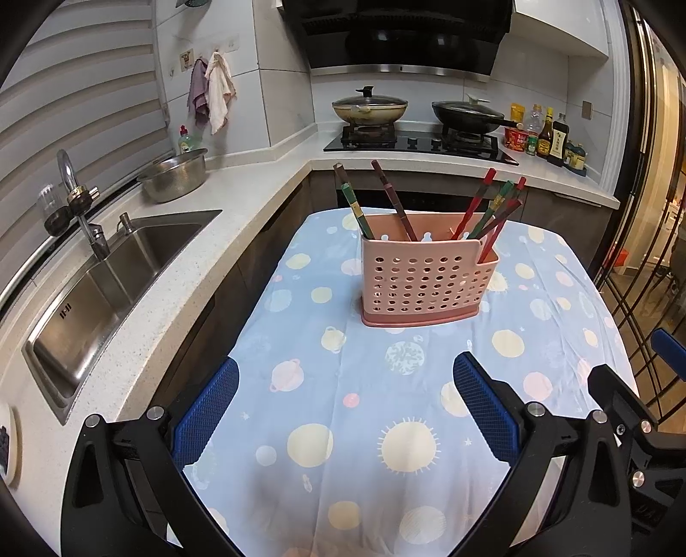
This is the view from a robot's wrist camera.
(1) Along the viewing direction, how far away is the steel bowl @ (173, 180)? Tell me briefly.
Solution: Estimated at 66.7 cm.
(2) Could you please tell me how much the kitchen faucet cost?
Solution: Sorry, the photo can't show its price.
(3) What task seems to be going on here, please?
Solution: Possibly handling chopsticks in a holder.
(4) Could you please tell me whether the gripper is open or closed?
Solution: It is open.
